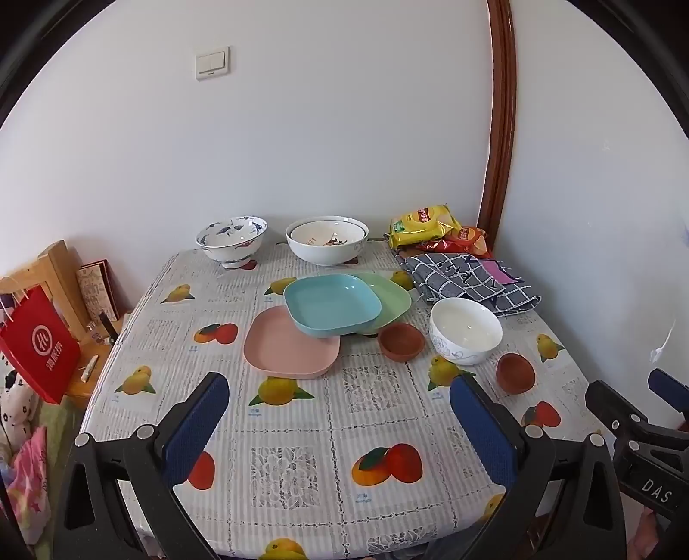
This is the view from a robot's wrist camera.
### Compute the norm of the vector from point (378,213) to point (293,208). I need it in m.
0.241

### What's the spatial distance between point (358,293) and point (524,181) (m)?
0.612

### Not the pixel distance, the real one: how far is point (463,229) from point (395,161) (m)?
0.261

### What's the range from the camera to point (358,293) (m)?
0.446

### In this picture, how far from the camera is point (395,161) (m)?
0.644

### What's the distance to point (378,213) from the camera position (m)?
0.724

